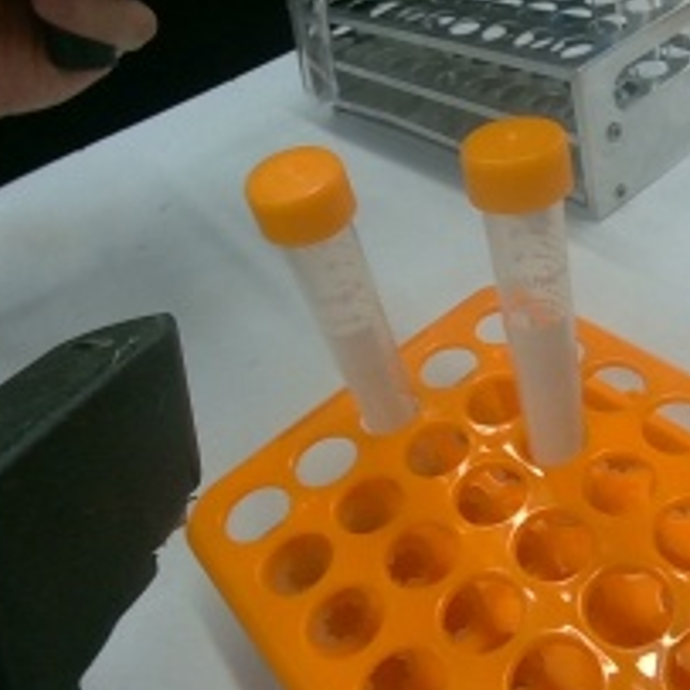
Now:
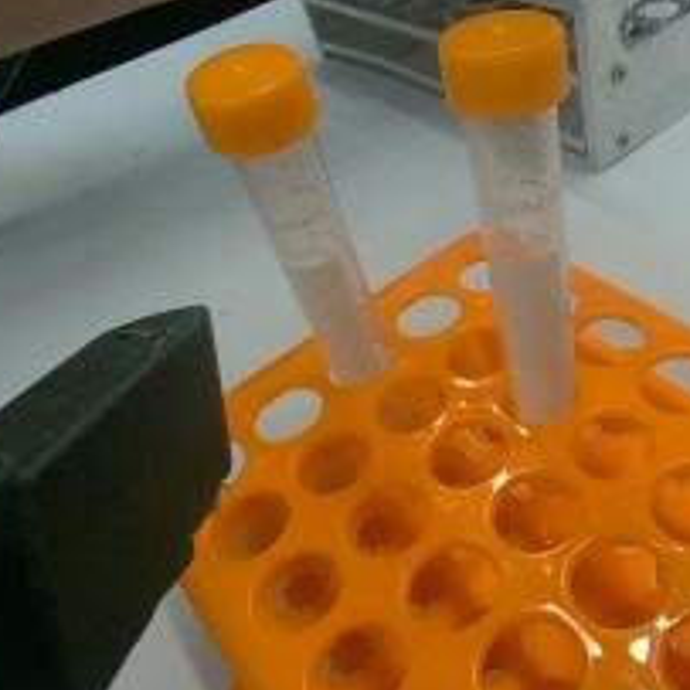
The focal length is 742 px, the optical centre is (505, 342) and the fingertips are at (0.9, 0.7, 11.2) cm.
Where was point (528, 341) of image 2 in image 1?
[542, 393]
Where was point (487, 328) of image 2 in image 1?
[503, 378]
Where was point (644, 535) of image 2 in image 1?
[648, 563]
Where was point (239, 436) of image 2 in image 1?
[284, 482]
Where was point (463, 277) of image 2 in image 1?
[479, 329]
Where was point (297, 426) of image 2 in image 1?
[335, 472]
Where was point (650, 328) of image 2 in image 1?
[651, 374]
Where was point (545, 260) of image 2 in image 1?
[556, 323]
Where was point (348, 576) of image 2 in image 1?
[388, 606]
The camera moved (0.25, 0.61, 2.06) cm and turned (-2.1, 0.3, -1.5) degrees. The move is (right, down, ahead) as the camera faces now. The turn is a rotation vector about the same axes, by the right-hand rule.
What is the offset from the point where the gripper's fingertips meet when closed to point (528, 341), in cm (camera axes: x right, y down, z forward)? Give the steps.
Same point in image 1: (542, 393)
Lens distortion: small
With the camera's turn undone = (542, 393) rotated by (2.1, -0.3, 1.5) degrees = (537, 367)
Shift in y = 367 − 341 = 26 px
Pixels from centre = 367 − 342 = 25 px
Depth = (focal length × move down − pixels from centre × move ahead) ÷ shift = (742 × 0.61 − 25 × 2.06) ÷ 26 = (452.62 − 51.5) ÷ 26 = 401.12 ÷ 26 = 15.4 cm
Right of the camera = (x − centre x) × depth ÷ focal length = (528 − 505) × 15.4 ÷ 742 = 0.5 cm
Down from the camera = (y − centre y) × depth ÷ focal length = (341 − 342) × 15.4 ÷ 742 = 0.0 cm
From the fingertips = (right, down, depth) − fingertips = (0.5, 0.0, 15.4) − (0.9, 0.7, 11.2) = (-0.4, -0.7, 4.2) cm
Between the fingers? no
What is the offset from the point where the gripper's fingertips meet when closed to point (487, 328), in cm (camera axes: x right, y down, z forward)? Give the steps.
Same point in image 1: (503, 378)
Lens distortion: small
With the camera's turn undone = (503, 378) rotated by (2.1, -0.3, 1.5) degrees = (499, 351)
Shift in y = 351 − 328 = 23 px
Pixels from centre = 351 − 342 = 9 px
Depth = (focal length × move down − pixels from centre × move ahead) ÷ shift = (742 × 0.61 − 9 × 2.06) ÷ 23 = (452.62 − 18.54) ÷ 23 = 434.08 ÷ 23 = 18.9 cm
Right of the camera = (x − centre x) × depth ÷ focal length = (487 − 505) × 18.9 ÷ 742 = -0.5 cm
Down from the camera = (y − centre y) × depth ÷ focal length = (328 − 342) × 18.9 ÷ 742 = -0.4 cm
From the fingertips = (right, down, depth) − fingertips = (-0.5, -0.4, 18.9) − (0.9, 0.7, 11.2) = (-1.4, -1.1, 7.7) cm
Between the fingers? no
